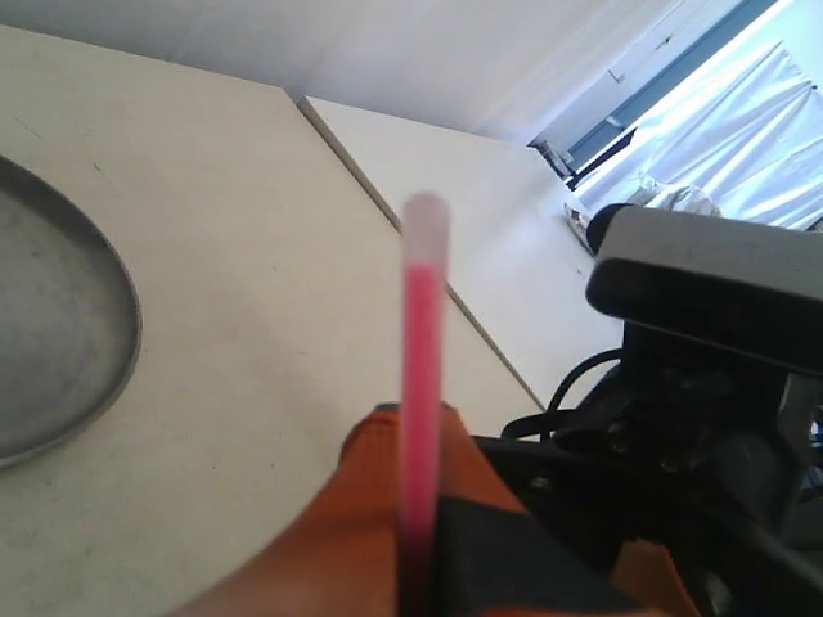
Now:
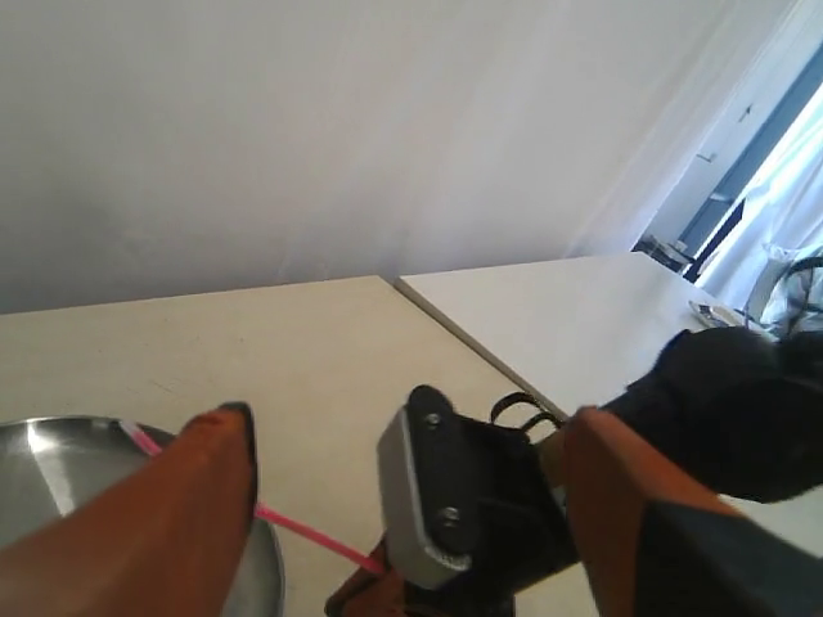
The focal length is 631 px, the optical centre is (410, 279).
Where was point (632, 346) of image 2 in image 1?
[508, 228]
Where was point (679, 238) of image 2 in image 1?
[569, 150]
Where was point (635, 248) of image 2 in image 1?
[531, 145]
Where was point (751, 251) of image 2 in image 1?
[627, 176]
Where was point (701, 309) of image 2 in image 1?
[572, 213]
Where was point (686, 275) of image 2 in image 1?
[566, 184]
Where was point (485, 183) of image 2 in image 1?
[414, 26]
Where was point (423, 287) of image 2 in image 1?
[327, 114]
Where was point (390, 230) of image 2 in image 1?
[305, 45]
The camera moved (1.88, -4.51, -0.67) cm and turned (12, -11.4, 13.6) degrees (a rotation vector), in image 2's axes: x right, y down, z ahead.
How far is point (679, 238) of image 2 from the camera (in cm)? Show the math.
In image 1: (569, 150)
Lens distortion: small
With the camera's turn undone = (569, 150) rotated by (-12, 11.4, -13.6) degrees = (683, 229)
Parallax in y = 229 − 238 = -9 px, too small to triangulate
Depth ≈ 327.3 cm
